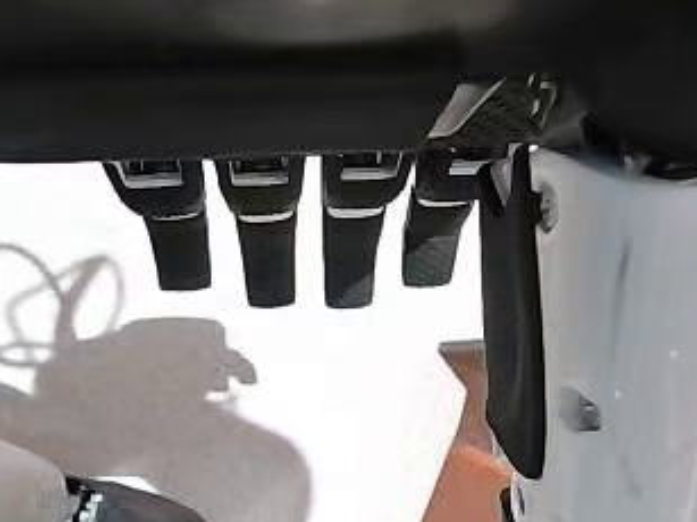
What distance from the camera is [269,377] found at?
54.0cm

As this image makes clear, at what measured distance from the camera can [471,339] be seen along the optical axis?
596mm

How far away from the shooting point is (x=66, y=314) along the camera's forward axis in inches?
20.23

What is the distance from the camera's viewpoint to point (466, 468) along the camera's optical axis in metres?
0.559

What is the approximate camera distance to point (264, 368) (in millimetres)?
542

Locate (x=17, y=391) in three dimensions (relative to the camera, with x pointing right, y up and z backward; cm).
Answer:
(-22.9, -9.0, -48.7)

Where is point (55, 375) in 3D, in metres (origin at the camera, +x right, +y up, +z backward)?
(-0.206, -0.080, -0.498)

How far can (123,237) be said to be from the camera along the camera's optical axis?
0.544 meters

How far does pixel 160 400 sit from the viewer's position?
513 millimetres

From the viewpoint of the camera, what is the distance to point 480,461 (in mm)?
564

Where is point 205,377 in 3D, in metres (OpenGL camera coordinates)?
(-0.106, -0.086, -0.527)

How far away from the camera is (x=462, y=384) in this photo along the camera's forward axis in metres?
0.581
